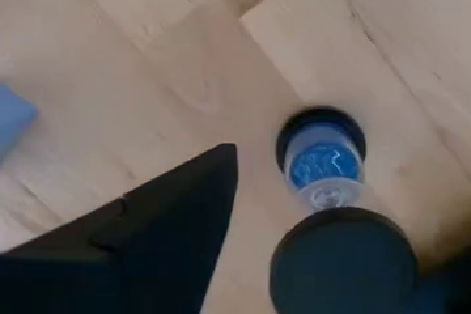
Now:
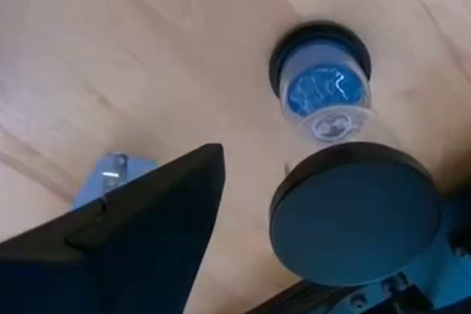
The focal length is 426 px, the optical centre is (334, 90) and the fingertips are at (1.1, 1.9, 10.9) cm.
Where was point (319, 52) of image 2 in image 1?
[319, 133]
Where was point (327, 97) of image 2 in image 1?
[325, 172]
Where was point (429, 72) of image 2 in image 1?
[419, 151]
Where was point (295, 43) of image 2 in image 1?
[298, 125]
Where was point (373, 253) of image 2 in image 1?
[359, 306]
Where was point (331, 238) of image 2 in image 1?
[322, 290]
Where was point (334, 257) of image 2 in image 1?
[325, 309]
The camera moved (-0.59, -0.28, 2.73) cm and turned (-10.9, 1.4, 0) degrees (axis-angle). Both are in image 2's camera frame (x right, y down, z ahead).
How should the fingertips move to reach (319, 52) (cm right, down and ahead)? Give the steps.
Same point in image 1: (319, 133)
Lens distortion: small
Corrected for the turn = (319, 133) rotated by (10.9, -1.4, 0) degrees = (309, 52)
Parallax in x = 309 - 319 = -10 px
Pixels from centre = 309 - 334 = -25 px
Depth = (focal length * move right - pixels from centre * move ahead) / parallax = (426 * (-0.59) - (-25) * 2.73) / (-10) = (-251.34 - (-68.25)) / (-10) = -183.09 / (-10) = 18.3 cm
Right of the camera = (x - centre x) * depth / focal length = (319 - 334) * 18.3 / 426 = -0.6 cm
Down from the camera = (y - centre y) * depth / focal length = (52 - 90) * 18.3 / 426 = -1.6 cm
Offset = (right, down, depth) - fingertips = (-0.6, -1.6, 18.3) - (1.1, 1.9, 10.9) = (-1.7, -3.5, 7.4) cm
Between the fingers? no
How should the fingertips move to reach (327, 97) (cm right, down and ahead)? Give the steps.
Same point in image 1: (325, 172)
Lens distortion: small
Corrected for the turn = (325, 172) rotated by (10.9, -1.4, 0) degrees = (315, 90)
Parallax in x = 315 - 327 = -12 px
Pixels from centre = 315 - 334 = -19 px
Depth = (focal length * move right - pixels from centre * move ahead) / parallax = (426 * (-0.59) - (-19) * 2.73) / (-12) = (-251.34 - (-51.87)) / (-12) = -199.47 / (-12) = 16.6 cm
Right of the camera = (x - centre x) * depth / focal length = (327 - 334) * 16.6 / 426 = -0.3 cm
Down from the camera = (y - centre y) * depth / focal length = (97 - 90) * 16.6 / 426 = 0.3 cm
Offset = (right, down, depth) - fingertips = (-0.3, 0.3, 16.6) - (1.1, 1.9, 10.9) = (-1.4, -1.6, 5.7) cm
Between the fingers? no
